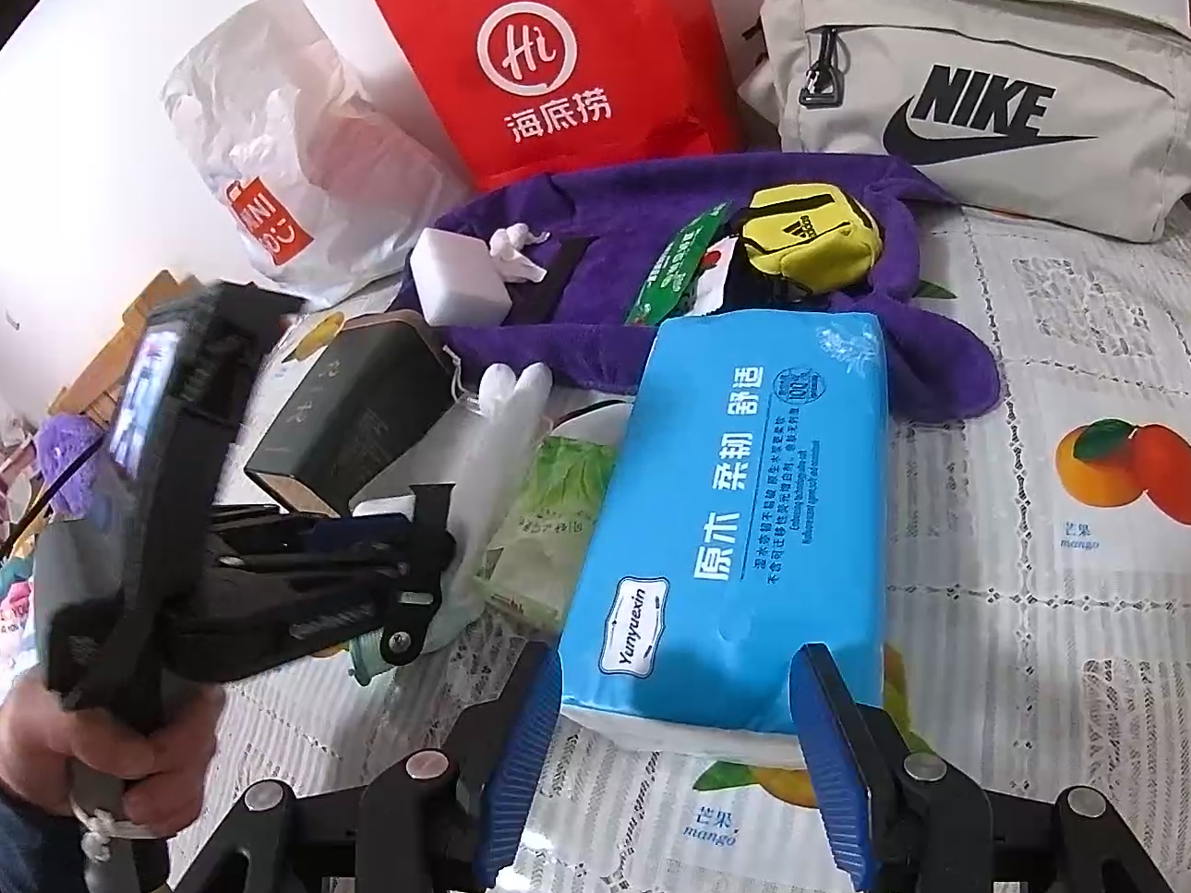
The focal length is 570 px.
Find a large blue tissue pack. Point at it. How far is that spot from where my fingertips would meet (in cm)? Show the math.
Where the fingertips would meet: pixel (680, 668), depth ≈ 12.9 cm
Large blue tissue pack: pixel (738, 544), depth ≈ 15.1 cm
Forward = object depth - fingertip depth = 15.1 - 12.9 = 2.2 cm
Right of the fingertips ≈ 1.6 cm
Down from the fingertips ≈ -2.8 cm
Total distance = √(forward² + right² + down²) = √(2.2² + 1.6² + (-2.8)²) = 3.9 cm
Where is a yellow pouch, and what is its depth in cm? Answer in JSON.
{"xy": [825, 256], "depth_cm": 25.2}
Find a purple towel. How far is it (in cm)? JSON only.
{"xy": [635, 206], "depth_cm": 39.7}
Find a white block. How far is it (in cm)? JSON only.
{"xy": [461, 290], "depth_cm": 30.7}
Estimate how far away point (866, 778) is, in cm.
7.3
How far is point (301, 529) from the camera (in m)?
0.204
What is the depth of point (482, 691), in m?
0.211
